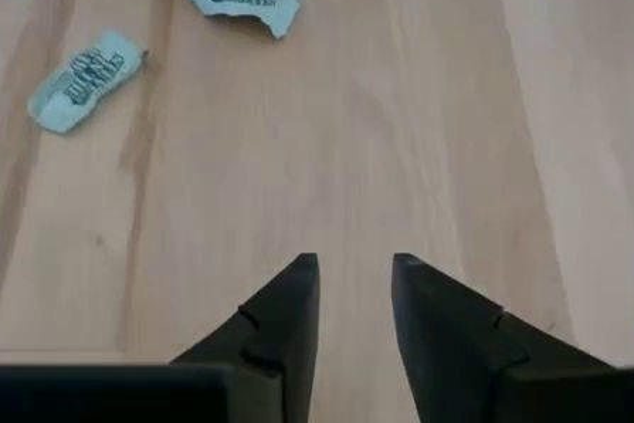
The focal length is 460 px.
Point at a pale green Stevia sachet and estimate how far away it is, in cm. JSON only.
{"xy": [61, 104], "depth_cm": 19.8}
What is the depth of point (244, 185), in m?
0.198
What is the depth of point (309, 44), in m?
0.233
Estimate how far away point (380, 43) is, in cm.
24.0
